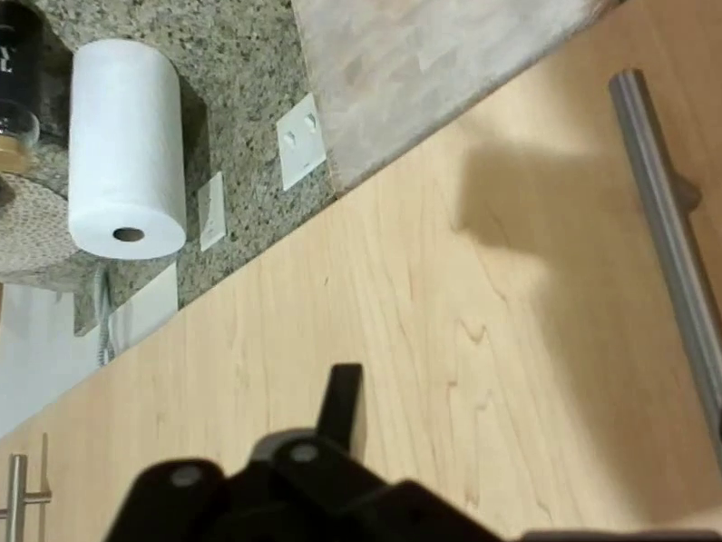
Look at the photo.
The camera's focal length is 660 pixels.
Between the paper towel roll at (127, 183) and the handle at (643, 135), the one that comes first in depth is the handle.
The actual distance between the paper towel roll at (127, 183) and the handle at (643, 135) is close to 85.5 cm.
